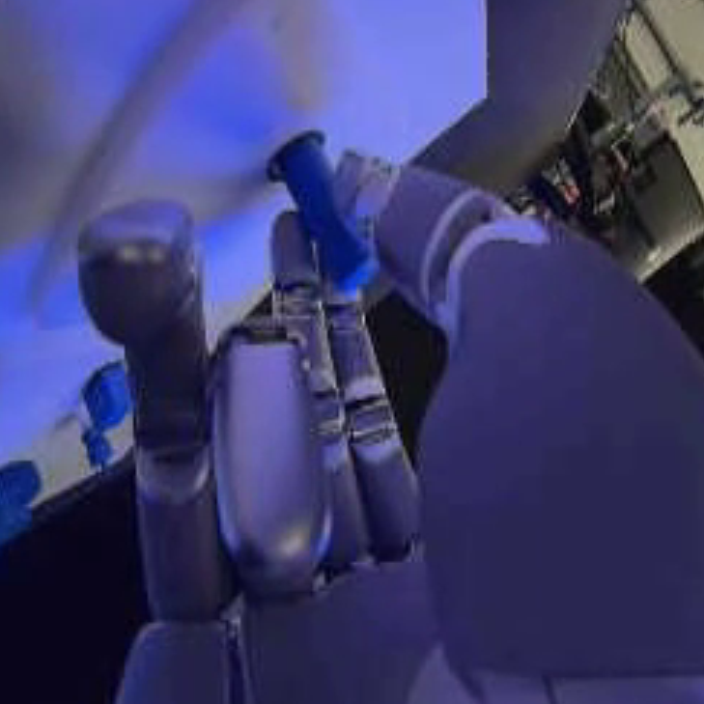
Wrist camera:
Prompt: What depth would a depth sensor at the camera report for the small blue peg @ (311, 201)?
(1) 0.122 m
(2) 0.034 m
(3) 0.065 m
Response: 1

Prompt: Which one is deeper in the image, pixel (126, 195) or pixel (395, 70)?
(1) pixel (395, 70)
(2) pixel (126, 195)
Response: 1

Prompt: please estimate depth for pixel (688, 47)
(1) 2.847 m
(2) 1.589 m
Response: 2

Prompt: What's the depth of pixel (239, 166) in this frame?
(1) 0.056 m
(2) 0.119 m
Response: 2

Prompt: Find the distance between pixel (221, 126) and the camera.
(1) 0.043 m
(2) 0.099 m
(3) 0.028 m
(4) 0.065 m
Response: 2

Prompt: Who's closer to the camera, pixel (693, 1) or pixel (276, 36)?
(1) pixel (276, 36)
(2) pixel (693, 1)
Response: 1

